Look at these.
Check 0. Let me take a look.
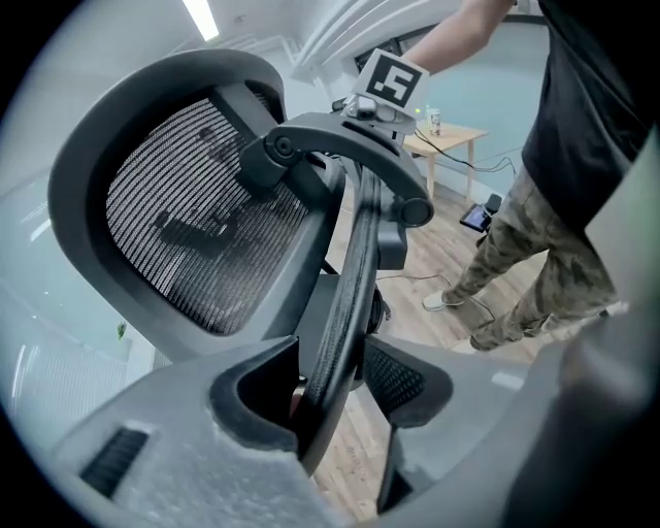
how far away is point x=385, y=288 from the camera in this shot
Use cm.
Point x=385, y=288 sits about 110.8 centimeters away.
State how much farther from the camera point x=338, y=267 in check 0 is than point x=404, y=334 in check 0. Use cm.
Point x=338, y=267 in check 0 is farther by 47.6 centimeters.
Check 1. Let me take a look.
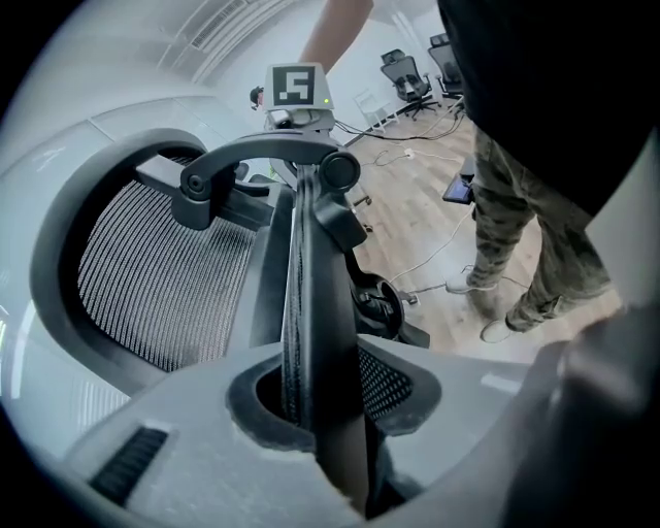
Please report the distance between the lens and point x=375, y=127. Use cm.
Approximately 212.3 centimeters.
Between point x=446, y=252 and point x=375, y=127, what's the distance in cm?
Around 257.5 centimeters, point to point.
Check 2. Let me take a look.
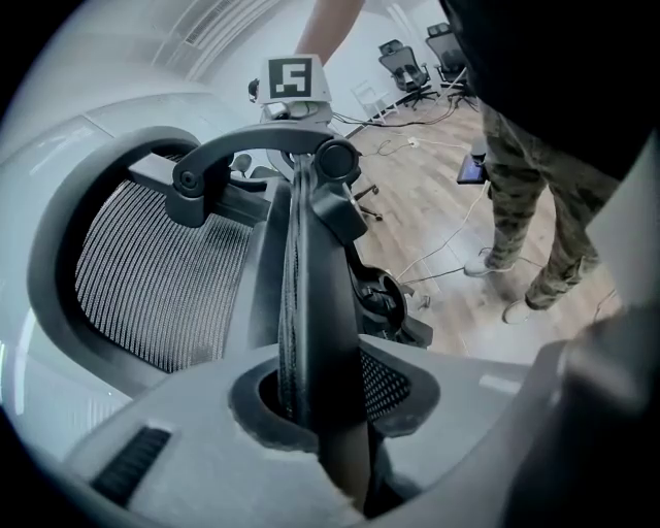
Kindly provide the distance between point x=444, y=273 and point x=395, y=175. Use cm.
Best guess: 111.1 centimeters.
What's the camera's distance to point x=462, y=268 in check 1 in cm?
That's 79.5 centimeters.
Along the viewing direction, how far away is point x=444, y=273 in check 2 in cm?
Close to 84.0 centimeters.
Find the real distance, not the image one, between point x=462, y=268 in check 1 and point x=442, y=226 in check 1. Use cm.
approx 35.3 centimeters
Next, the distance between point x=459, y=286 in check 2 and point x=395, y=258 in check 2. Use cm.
Around 47.2 centimeters.
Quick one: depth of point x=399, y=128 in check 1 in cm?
185.6 centimeters from the camera.
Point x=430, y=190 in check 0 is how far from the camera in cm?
That's 99.4 centimeters.
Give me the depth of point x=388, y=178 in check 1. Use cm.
About 152.7 centimeters from the camera.
